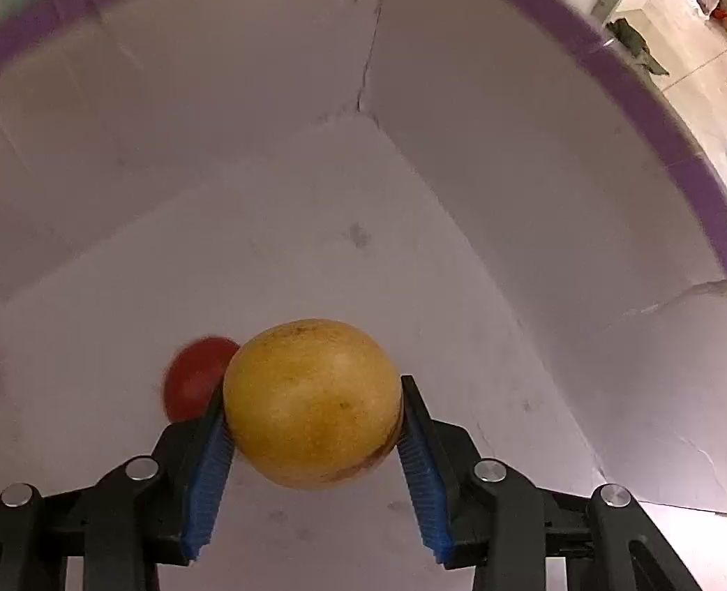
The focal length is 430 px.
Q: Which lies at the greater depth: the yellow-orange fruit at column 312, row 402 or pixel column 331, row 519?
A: pixel column 331, row 519
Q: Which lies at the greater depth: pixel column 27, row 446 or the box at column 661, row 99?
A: pixel column 27, row 446
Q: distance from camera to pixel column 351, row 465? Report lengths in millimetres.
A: 97 mm
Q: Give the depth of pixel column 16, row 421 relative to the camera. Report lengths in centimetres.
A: 14.6 cm
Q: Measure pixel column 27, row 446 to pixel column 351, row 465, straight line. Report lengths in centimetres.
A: 16.1 cm
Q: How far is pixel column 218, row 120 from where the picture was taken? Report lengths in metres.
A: 0.154 m
